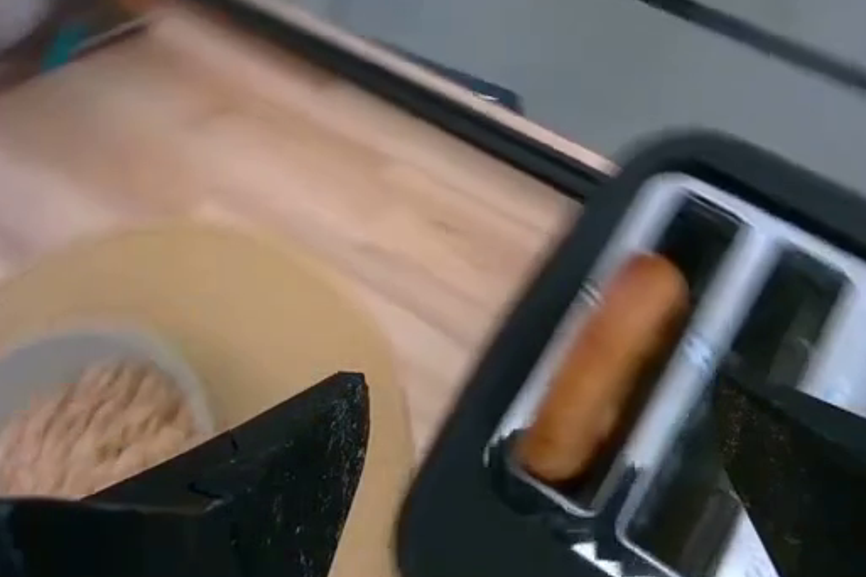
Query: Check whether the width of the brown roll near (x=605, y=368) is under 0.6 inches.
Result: No.
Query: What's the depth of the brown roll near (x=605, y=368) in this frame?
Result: 19 centimeters.
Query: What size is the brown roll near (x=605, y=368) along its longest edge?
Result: 9 centimeters.
